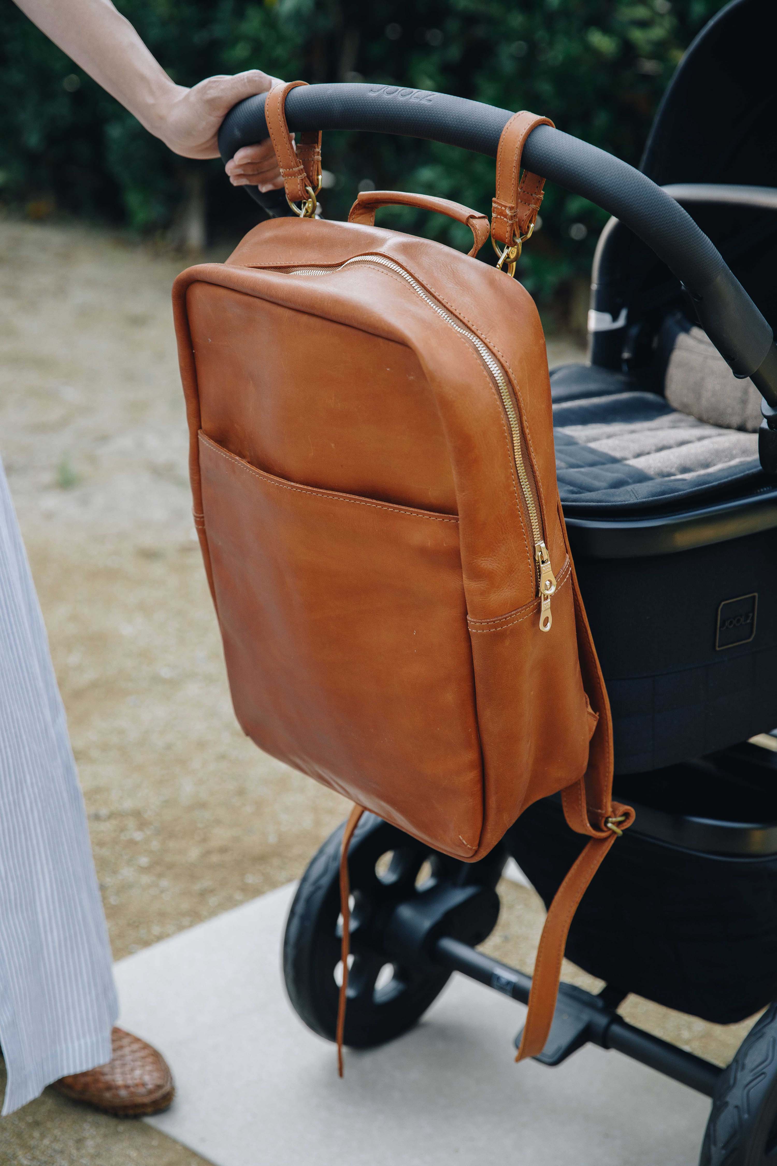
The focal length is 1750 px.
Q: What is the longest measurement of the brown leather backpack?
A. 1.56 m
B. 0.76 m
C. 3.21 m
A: B.
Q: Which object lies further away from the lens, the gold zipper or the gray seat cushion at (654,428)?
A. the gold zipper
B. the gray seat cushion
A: B.
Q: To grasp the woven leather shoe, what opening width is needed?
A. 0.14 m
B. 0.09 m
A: B.
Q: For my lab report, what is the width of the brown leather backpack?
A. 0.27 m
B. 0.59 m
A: A.
